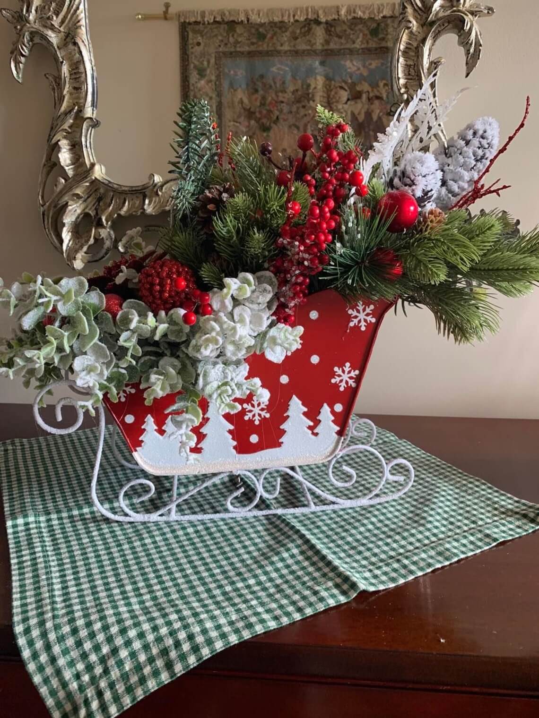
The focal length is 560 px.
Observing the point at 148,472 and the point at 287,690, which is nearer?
the point at 287,690

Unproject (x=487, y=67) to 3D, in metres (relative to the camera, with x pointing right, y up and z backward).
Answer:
(0.36, 0.48, -0.91)

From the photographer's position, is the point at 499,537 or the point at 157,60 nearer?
the point at 499,537

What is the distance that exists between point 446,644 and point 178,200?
50 centimetres

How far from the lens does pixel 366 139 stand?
35.2 inches

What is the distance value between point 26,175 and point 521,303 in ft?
3.00

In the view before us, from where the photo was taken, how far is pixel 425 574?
57 centimetres

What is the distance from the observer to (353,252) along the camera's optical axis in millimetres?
579

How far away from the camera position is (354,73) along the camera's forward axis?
0.88m

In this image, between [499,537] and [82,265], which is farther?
[82,265]

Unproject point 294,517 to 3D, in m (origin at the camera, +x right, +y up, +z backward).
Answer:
(0.03, -0.19, -0.68)

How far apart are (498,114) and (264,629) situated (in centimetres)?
87

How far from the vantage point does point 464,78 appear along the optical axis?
91cm

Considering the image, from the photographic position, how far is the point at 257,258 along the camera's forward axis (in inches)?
22.8

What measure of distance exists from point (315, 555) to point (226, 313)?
0.90 ft

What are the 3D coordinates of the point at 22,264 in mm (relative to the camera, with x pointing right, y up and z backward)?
(-459, 176, -1035)

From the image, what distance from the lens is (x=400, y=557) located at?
598 mm

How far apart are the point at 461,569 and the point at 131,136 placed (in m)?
0.80

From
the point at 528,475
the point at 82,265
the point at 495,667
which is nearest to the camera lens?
the point at 495,667

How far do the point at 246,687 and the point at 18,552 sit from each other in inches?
11.3

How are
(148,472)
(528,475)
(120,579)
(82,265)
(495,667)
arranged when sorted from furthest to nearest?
(82,265), (528,475), (148,472), (120,579), (495,667)

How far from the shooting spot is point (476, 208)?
3.20 ft

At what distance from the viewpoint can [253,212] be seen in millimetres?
571
